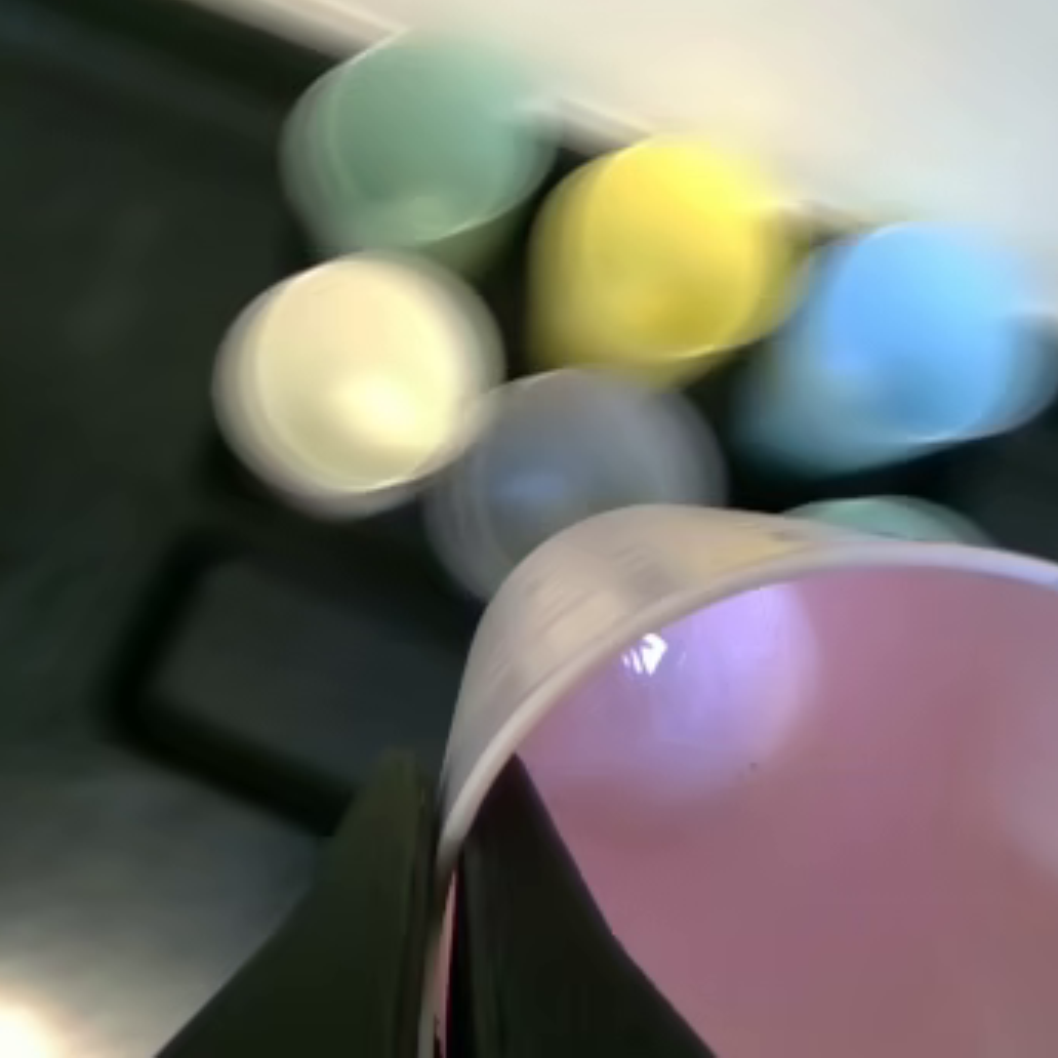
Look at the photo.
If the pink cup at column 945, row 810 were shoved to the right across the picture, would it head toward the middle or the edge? the edge
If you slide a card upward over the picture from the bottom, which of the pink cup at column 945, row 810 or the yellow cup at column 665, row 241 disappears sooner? the pink cup
